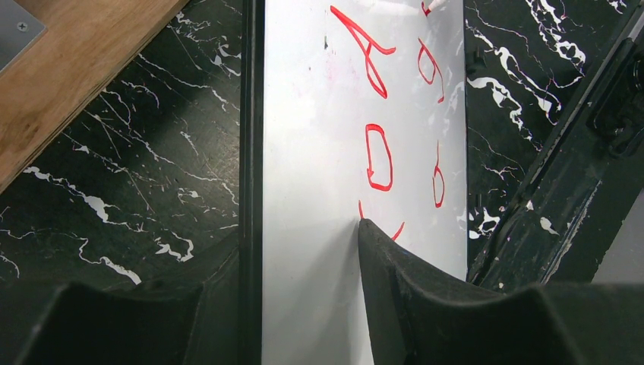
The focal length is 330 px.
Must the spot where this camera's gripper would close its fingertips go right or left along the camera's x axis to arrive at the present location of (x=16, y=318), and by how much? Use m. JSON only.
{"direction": "left", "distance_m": 0.026}

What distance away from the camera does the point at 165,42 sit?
0.305 metres

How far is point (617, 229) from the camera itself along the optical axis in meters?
0.389

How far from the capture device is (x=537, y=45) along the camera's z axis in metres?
0.381

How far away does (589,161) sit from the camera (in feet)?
1.270

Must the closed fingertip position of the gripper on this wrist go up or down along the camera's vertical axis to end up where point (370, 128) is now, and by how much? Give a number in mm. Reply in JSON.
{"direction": "up", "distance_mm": 45}

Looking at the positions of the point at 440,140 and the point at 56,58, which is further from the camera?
the point at 56,58

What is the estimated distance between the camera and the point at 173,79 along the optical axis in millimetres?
306

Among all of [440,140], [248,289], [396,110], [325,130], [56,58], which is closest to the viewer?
[248,289]

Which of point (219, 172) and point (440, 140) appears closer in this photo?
point (440, 140)

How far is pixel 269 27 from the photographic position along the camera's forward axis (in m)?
0.103

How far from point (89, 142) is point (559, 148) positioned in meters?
0.497

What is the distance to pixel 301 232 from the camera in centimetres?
11.4

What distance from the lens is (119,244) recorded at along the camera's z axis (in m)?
0.293

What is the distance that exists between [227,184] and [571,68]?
421 millimetres

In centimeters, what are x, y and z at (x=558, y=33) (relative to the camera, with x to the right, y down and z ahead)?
(29.0, -18.2, 38.6)

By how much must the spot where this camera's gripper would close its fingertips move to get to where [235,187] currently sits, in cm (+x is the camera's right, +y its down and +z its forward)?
(-7.4, -1.6, 16.4)

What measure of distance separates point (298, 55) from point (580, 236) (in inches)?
16.73

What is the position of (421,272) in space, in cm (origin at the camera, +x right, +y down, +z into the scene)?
(2.7, 2.3, 8.5)

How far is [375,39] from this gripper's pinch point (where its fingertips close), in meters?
0.098

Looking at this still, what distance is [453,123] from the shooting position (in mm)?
293

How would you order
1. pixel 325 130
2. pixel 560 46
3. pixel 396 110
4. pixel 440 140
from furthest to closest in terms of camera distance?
pixel 560 46, pixel 440 140, pixel 396 110, pixel 325 130

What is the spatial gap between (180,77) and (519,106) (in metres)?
0.368

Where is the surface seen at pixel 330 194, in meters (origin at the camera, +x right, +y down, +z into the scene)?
(0.006, 0.003, 0.129)

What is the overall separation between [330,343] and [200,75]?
0.900 ft

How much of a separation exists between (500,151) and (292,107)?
33.4cm

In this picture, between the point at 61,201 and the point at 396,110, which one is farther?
the point at 61,201
